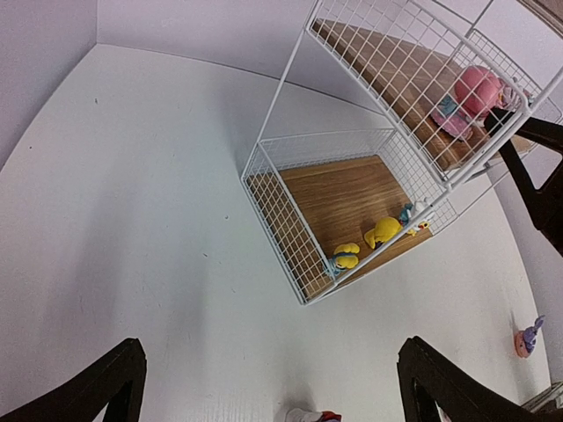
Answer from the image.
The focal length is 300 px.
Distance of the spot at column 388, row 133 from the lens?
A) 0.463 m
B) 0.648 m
B) 0.648 m
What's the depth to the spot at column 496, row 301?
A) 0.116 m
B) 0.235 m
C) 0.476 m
C) 0.476 m
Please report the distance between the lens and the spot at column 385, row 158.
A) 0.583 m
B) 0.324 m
A) 0.583 m
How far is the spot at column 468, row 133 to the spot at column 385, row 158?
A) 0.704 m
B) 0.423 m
B) 0.423 m
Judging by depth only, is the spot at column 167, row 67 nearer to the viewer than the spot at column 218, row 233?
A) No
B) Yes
A) No
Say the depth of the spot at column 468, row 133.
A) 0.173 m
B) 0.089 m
A) 0.173 m
